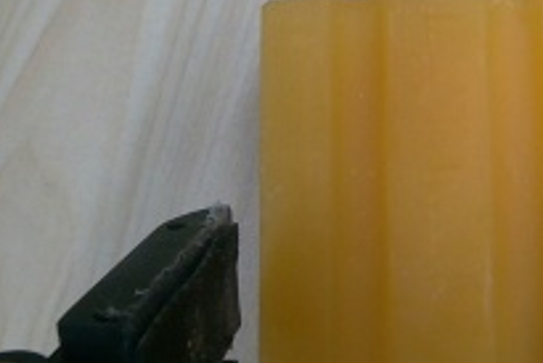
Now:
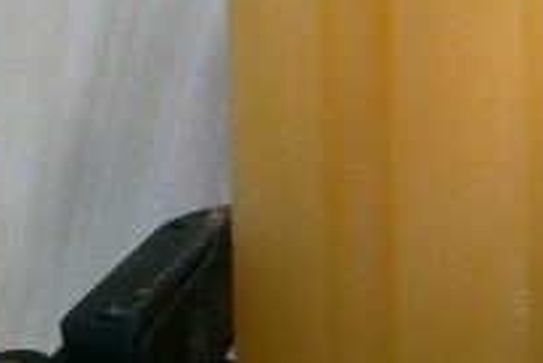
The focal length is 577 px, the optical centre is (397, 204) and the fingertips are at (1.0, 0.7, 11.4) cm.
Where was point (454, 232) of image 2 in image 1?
[436, 221]
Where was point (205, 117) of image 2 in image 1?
[239, 141]
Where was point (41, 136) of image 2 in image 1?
[106, 156]
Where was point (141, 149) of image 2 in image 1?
[187, 167]
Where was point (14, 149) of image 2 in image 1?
[84, 167]
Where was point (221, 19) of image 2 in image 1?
[255, 62]
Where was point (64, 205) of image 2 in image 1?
[122, 212]
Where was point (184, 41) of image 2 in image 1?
[224, 79]
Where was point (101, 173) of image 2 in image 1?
[153, 186]
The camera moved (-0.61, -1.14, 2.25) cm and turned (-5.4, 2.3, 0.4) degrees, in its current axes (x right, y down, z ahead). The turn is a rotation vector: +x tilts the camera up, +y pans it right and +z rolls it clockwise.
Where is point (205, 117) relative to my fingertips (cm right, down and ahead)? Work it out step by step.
In image 1: (239, 141)
Lens distortion: small
Corrected for the turn = (239, 141) rotated by (5.4, -2.3, -0.4) degrees = (211, 85)
Disparity in y = 85 - 117 = -32 px
Pixels from centre = 85 - 204 = -119 px
Depth = (focal length × move down - pixels from centre × move ahead) / disparity = (577 × (-1.14) - (-119) × 2.25) / (-32) = (-657.78 - (-267.75)) / (-32) = -390.03 / (-32) = 12.2 cm
Right of the camera = (x - centre x) × depth / focal length = (205 - 397) × 12.2 / 577 = -4.1 cm
Down from the camera = (y - centre y) × depth / focal length = (117 - 204) × 12.2 / 577 = -1.8 cm
Offset = (right, down, depth) - fingertips = (-4.1, -1.8, 12.2) - (1.0, 0.7, 11.4) = (-5.1, -2.5, 0.8) cm
If I closed now, would that point be between the fingertips? no
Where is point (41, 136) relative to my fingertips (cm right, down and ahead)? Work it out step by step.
In image 1: (106, 156)
Lens distortion: small
Corrected for the turn = (106, 156) rotated by (5.4, -2.3, -0.4) degrees = (72, 101)
Disparity in y = 101 - 136 = -35 px
Pixels from centre = 101 - 204 = -103 px
Depth = (focal length × move down - pixels from centre × move ahead) / disparity = (577 × (-1.14) - (-103) × 2.25) / (-35) = (-657.78 - (-231.75)) / (-35) = -426.03 / (-35) = 12.2 cm
Right of the camera = (x - centre x) × depth / focal length = (41 - 397) × 12.2 / 577 = -7.5 cm
Down from the camera = (y - centre y) × depth / focal length = (136 - 204) × 12.2 / 577 = -1.4 cm
Offset = (right, down, depth) - fingertips = (-7.5, -1.4, 12.2) - (1.0, 0.7, 11.4) = (-8.5, -2.1, 0.8) cm
If I closed now, would that point be between the fingertips? no
